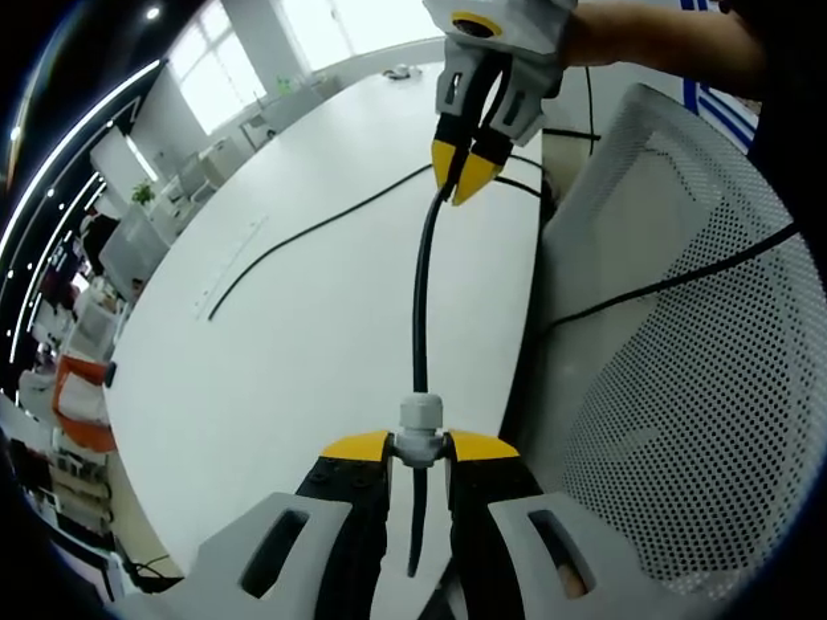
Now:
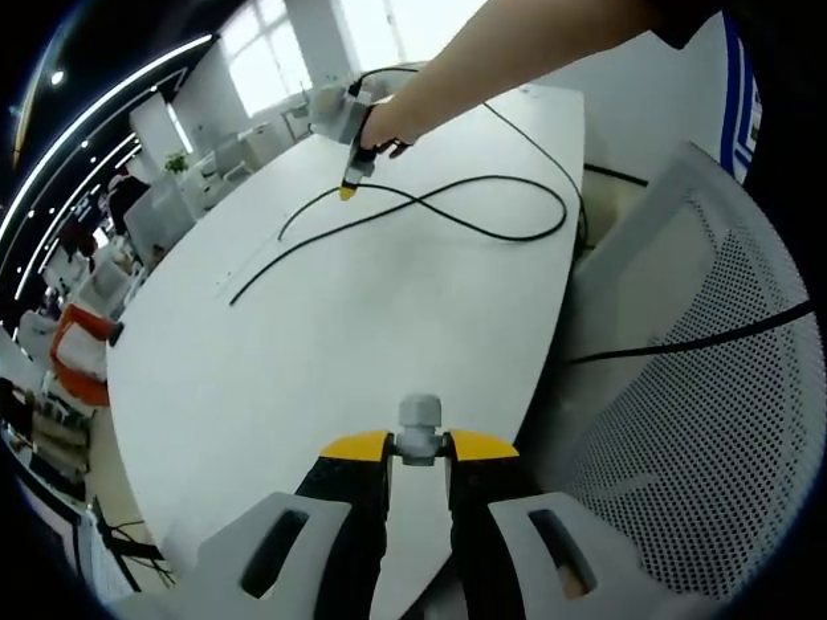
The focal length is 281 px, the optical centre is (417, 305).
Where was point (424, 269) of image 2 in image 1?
[395, 256]
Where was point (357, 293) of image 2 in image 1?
[332, 290]
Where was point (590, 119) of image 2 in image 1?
hidden
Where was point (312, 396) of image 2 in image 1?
[303, 398]
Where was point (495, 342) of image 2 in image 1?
[474, 318]
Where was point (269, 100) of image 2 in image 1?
[225, 114]
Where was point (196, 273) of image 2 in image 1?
[176, 297]
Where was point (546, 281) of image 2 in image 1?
[518, 251]
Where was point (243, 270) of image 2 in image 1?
[220, 286]
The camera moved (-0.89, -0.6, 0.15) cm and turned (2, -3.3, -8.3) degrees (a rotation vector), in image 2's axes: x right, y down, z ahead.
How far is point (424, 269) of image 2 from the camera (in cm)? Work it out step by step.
Match in image 1: (395, 256)
Lens distortion: small
Without the rotation = (395, 256) rotated by (-2, 3.3, 8.3) degrees = (418, 265)
Disparity in x = 418 - 424 = -6 px, too small to triangulate
Estimated depth: about 39.1 cm
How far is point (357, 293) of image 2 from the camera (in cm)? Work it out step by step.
Match in image 1: (332, 290)
Lens distortion: small
Without the rotation = (332, 290) rotated by (-2, 3.3, 8.3) degrees = (352, 289)
Disparity in x = 352 - 357 = -5 px, too small to triangulate
Estimated depth: about 38.8 cm
